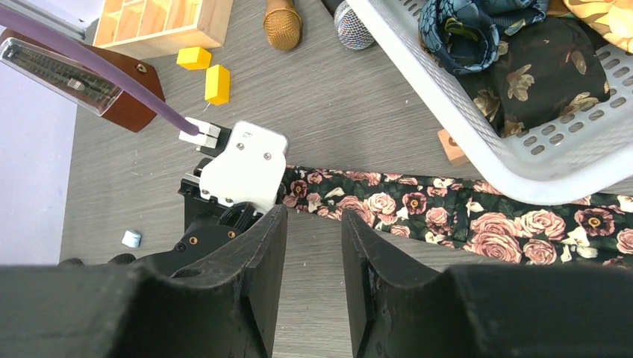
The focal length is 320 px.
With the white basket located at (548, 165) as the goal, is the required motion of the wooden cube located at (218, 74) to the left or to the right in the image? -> right
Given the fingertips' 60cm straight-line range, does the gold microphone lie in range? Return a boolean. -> true
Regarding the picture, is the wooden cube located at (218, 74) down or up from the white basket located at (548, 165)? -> up
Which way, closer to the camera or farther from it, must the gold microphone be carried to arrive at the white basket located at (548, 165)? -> closer
